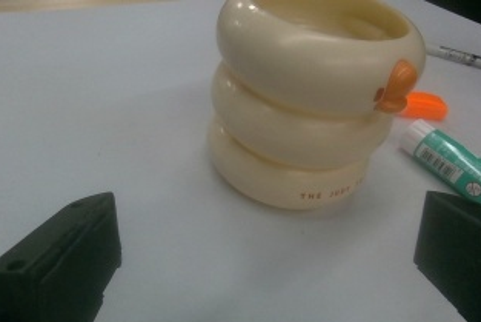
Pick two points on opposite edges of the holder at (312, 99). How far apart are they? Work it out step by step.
Actual size: about 9.1 cm
Opposite edges: (212, 104), (404, 104)
Size in the image = 404 - 212 = 192 px
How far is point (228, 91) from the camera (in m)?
0.166
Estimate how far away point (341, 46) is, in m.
0.131
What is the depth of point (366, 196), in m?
0.216
